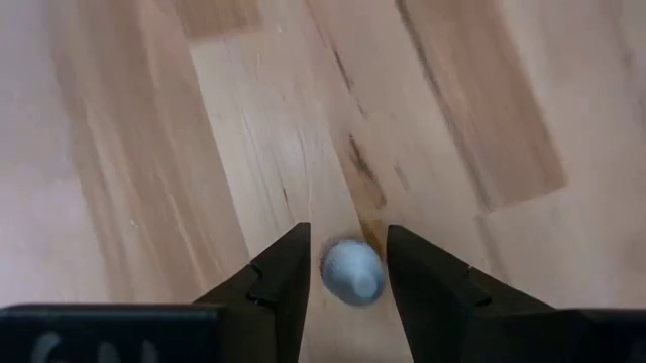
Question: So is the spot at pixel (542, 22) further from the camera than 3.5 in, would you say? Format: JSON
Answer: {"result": true}

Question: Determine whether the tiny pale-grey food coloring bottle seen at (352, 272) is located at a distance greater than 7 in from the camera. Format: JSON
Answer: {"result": false}

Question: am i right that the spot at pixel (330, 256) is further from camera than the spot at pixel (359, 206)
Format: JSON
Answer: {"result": false}

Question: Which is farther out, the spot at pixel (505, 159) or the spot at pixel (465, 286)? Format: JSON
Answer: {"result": "spot at pixel (505, 159)"}

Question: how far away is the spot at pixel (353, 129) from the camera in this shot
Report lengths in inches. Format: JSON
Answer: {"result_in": 5.2}

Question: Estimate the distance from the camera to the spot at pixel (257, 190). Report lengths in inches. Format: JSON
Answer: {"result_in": 5.0}

